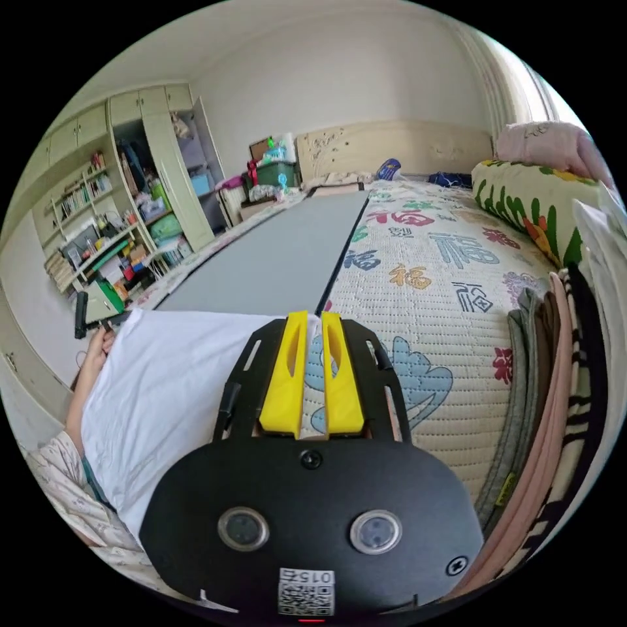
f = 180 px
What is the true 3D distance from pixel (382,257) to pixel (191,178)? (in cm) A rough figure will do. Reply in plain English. Around 403 cm, point to point.
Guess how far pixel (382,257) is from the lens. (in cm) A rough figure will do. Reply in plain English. 41 cm from the camera.
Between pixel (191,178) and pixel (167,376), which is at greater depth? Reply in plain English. Pixel (191,178) is further.
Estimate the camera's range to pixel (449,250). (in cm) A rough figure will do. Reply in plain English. Depth: 39 cm.
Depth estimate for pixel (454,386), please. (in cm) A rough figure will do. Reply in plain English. The depth is 18 cm.
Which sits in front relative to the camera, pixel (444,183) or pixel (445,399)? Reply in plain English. Pixel (445,399) is nearer.
